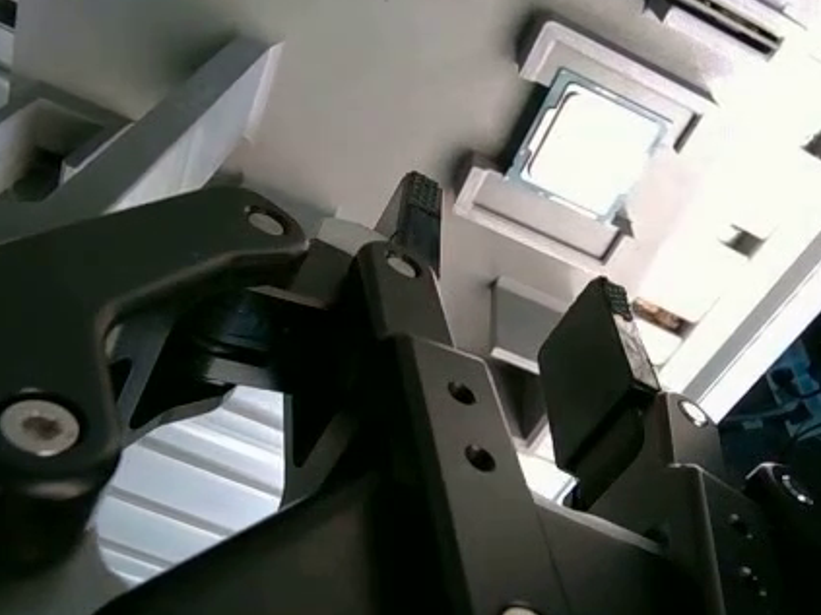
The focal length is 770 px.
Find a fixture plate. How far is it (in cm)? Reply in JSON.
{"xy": [321, 8], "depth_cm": 22.5}
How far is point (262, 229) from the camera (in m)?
0.11
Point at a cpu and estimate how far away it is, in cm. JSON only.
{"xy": [594, 146], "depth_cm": 23.2}
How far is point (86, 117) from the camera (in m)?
0.24
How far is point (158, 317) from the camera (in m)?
0.09
